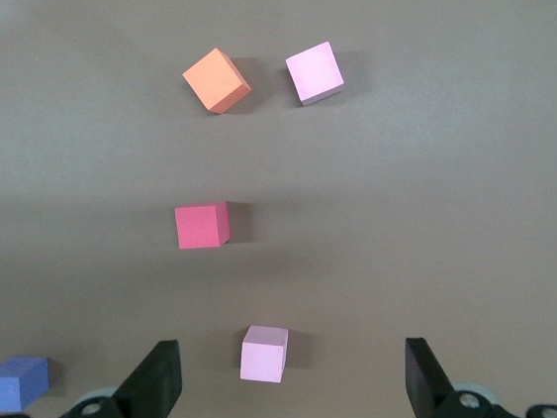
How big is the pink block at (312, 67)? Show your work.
True span ≈ 6.6 cm
Endpoints: (306, 49), (324, 97)
Span in pixels = √((324 - 306)² + (97 - 49)²) = 51 px
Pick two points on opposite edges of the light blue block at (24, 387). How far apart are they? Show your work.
True span ≈ 8.2 cm
Endpoints: (24, 357), (24, 408)
Span in pixels = 408 - 357 = 51 px
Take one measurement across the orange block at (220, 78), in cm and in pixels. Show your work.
True span ≈ 6.5 cm
Endpoints: (198, 96), (236, 67)
Span in pixels = √((236 - 198)² + (96 - 67)²) = 48 px
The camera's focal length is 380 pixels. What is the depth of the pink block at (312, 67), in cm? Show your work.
Depth = focal length · true span / span in pixels = 380 · 6.6 / 51 = 49.2 cm
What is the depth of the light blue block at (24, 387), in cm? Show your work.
Depth = focal length · true span / span in pixels = 380 · 8.2 / 51 = 61.1 cm
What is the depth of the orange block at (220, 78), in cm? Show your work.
Depth = focal length · true span / span in pixels = 380 · 6.5 / 48 = 51.5 cm
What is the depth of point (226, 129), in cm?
58.9
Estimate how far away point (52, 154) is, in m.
0.608
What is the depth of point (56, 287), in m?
0.640
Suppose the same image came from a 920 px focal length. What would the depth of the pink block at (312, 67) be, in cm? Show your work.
Depth = focal length · true span / span in pixels = 920 · 6.6 / 51 = 119.1 cm
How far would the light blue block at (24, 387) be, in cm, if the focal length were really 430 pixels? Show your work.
Depth = focal length · true span / span in pixels = 430 · 8.2 / 51 = 69.1 cm
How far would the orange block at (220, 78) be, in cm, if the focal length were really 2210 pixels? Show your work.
Depth = focal length · true span / span in pixels = 2210 · 6.5 / 48 = 299.3 cm
